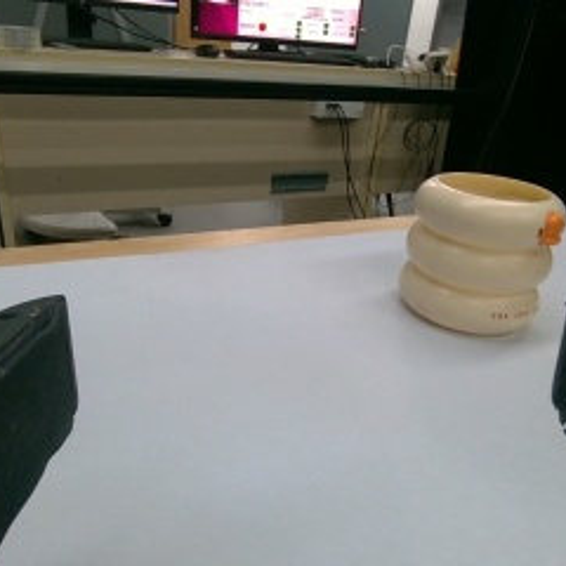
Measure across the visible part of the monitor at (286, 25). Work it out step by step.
Real size ≈ 60.3 cm
Edge pixels: (192, 25), (359, 25)
Size in the image = 359 - 192 = 167 px
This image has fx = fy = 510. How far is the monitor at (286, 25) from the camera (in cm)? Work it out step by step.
Depth = focal length × real size / size in the image = 510 × 60.3 / 167 = 184.1 cm
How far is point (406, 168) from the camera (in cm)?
182.4
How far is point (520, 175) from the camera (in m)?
1.528
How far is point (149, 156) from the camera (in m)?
1.469
